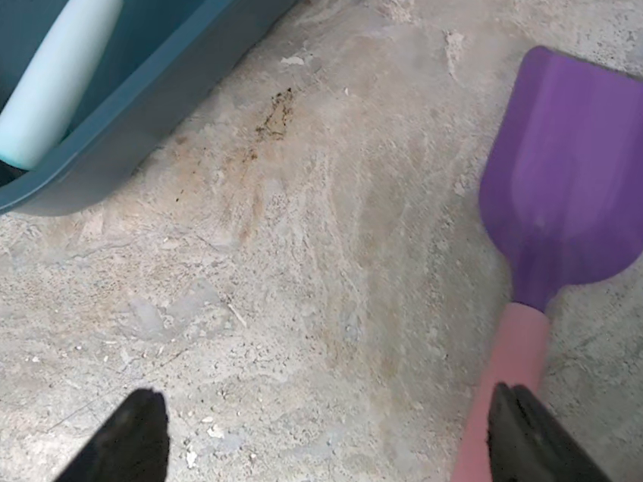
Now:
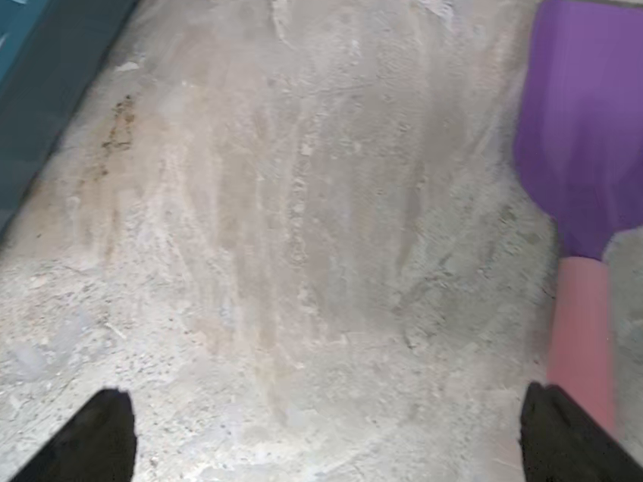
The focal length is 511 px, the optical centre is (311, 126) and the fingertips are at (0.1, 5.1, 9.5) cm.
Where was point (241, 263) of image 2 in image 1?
[374, 284]
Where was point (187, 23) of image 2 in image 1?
[359, 34]
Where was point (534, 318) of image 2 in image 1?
out of view
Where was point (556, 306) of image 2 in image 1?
out of view
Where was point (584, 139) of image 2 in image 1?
out of view
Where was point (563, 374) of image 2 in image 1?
out of view
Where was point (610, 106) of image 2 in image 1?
out of view
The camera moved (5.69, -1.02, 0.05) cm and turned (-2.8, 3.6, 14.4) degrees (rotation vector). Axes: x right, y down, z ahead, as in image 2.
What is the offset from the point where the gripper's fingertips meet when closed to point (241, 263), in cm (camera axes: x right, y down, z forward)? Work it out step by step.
Same point in image 1: (374, 284)
Lens distortion: small
Corrected for the turn = (374, 284) rotated by (2.8, -3.6, -14.4) degrees = (375, 240)
Disparity in x = 375 - 241 = 134 px
Pixels from centre = 375 - 311 = 64 px
Depth = (focal length * move right - pixels from centre * move ahead) / disparity = (511 * 5.69 - 64 * 0.05) / 134 = (2907.59 - 3.2) / 134 = 2904.39 / 134 = 21.7 cm
Right of the camera ~ -3.0 cm
Down from the camera ~ 5.4 cm
From the fingertips = (right, down, depth) - fingertips = (-3.0, 5.4, 21.7) - (0.1, 5.1, 9.5) = (-3.1, 0.3, 12.2) cm
Would closing now pinch that exact spot? no
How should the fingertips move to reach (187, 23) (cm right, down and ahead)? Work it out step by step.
Same point in image 1: (359, 34)
Lens distortion: small
Corrected for the turn = (359, 34) rotated by (2.8, -3.6, -14.4) degrees = (300, 3)
Disparity in x = 300 - 187 = 113 px
Pixels from centre = 300 - 311 = -11 px
Depth = (focal length * move right - pixels from centre * move ahead) / disparity = (511 * 5.69 - (-11) * 0.05) / 113 = (2907.59 - (-0.55)) / 113 = 2908.14 / 113 = 25.7 cm
Right of the camera ~ -6.3 cm
Down from the camera ~ -4.9 cm
From the fingertips = (right, down, depth) - fingertips = (-6.3, -4.9, 25.7) - (0.1, 5.1, 9.5) = (-6.4, -10.0, 16.2) cm
Would closing now pinch that exact spot? no
